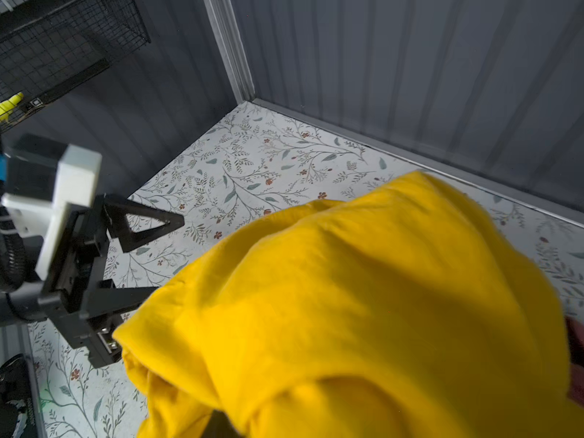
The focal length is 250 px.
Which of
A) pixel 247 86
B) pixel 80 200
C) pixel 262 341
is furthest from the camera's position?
pixel 247 86

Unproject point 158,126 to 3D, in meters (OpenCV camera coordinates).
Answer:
(-0.345, -0.222, 0.585)

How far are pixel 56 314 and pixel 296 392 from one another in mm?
189

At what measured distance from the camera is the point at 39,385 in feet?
1.173

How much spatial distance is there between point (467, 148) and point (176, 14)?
638 millimetres

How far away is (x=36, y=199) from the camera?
14.1cm

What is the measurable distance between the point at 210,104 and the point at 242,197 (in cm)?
33.9

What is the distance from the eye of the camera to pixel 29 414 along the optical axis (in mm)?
335

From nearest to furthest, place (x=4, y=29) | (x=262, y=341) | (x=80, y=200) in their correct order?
(x=262, y=341), (x=80, y=200), (x=4, y=29)

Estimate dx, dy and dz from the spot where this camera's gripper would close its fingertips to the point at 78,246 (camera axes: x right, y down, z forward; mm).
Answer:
(-164, -27, 89)

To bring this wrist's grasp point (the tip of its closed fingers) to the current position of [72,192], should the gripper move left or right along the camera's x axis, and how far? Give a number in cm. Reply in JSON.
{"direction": "left", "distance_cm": 13.5}

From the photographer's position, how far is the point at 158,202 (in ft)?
1.774

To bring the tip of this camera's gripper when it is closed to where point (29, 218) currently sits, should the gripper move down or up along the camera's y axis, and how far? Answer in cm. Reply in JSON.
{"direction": "up", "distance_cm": 4.9}

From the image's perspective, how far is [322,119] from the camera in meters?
0.629

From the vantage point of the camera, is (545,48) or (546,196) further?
(546,196)

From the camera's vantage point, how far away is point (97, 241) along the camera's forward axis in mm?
195

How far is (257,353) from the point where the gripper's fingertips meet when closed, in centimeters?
1.9

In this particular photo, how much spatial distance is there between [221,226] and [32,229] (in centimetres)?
32.7

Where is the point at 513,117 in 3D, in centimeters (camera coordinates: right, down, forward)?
(30.3, -13.3, 38.5)

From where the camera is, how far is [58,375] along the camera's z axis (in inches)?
14.32

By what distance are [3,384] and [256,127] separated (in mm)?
680

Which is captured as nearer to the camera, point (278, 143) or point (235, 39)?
point (278, 143)

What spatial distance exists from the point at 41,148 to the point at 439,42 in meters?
0.476

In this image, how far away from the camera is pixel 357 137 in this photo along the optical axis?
1.844ft

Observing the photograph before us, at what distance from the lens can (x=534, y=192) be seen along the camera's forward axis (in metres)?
0.440

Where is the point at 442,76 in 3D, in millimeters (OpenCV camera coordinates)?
(223, -202, 402)
